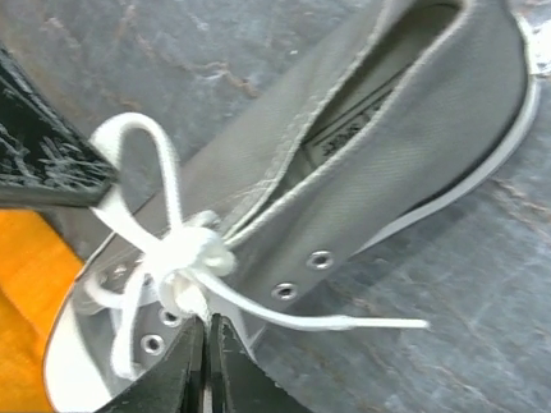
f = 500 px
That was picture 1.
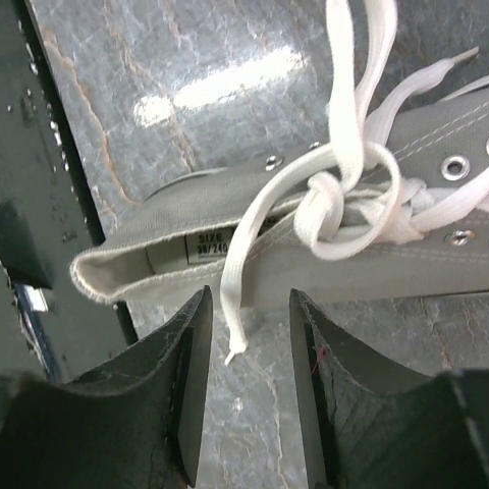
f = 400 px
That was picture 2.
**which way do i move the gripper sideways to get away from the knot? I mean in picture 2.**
left

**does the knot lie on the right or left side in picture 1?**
left

